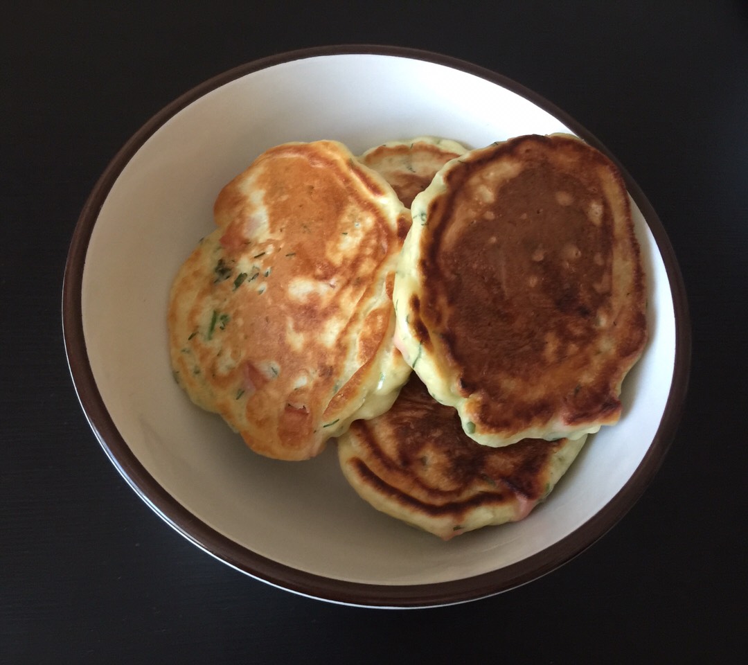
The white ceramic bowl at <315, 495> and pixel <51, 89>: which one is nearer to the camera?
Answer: the white ceramic bowl at <315, 495>
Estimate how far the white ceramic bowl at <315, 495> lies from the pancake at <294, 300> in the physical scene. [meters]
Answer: roughly 0.07m
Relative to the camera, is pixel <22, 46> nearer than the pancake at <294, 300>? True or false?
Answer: false
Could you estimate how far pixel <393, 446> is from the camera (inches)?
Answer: roughly 11in
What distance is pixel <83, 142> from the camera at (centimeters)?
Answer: roughly 34cm
